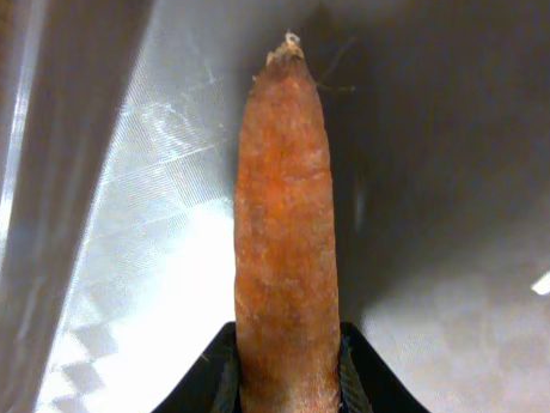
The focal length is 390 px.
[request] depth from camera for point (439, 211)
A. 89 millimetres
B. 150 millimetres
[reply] A.
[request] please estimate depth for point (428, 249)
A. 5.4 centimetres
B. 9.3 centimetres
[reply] B.
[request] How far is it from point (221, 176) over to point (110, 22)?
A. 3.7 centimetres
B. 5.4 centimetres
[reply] A.
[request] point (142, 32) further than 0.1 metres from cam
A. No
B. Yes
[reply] A.
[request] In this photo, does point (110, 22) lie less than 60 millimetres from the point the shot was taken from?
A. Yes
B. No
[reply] B.
